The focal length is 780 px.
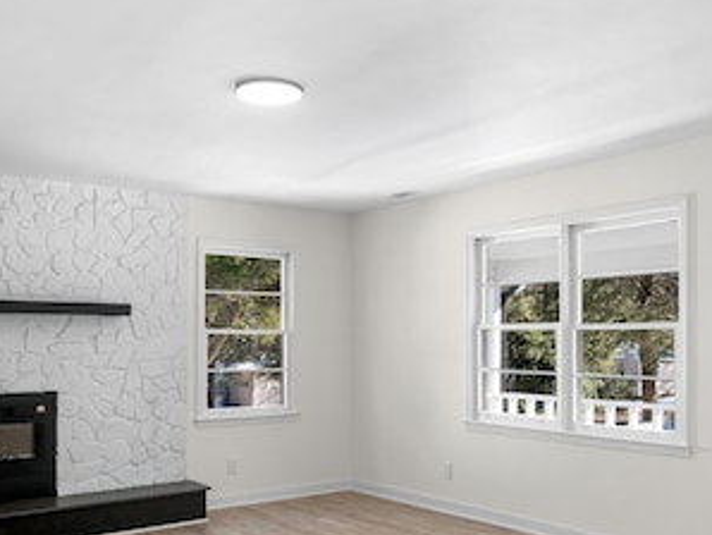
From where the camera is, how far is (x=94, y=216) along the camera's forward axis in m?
6.19

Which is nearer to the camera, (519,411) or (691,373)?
(691,373)

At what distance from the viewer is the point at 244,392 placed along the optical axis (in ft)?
22.6

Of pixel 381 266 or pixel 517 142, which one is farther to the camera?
pixel 381 266

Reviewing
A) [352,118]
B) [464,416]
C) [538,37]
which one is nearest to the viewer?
[538,37]

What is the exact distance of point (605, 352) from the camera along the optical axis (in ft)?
17.5

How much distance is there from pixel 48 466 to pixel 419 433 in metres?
3.01

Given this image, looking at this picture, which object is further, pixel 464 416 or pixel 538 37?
pixel 464 416

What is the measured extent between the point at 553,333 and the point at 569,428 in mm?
737

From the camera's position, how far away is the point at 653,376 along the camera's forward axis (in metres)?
5.02

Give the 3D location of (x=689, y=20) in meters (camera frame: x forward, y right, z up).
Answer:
(3.07, 1.27, 0.93)

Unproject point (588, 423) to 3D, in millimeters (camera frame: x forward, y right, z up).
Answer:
(5385, 1639, -1110)

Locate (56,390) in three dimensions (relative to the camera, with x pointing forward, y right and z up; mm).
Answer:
(5878, -2286, -950)

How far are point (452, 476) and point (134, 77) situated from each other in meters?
4.09

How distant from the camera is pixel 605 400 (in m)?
5.31

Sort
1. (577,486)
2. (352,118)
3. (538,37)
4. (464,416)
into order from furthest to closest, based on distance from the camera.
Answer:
(464,416) → (577,486) → (352,118) → (538,37)

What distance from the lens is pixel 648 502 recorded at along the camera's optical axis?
483 centimetres

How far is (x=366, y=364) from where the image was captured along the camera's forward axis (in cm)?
730

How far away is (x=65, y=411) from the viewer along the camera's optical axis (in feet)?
19.4

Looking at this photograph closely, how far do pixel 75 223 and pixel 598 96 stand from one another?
4026mm

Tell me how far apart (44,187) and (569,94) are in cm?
399

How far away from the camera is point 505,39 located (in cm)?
326

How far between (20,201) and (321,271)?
2.68 m
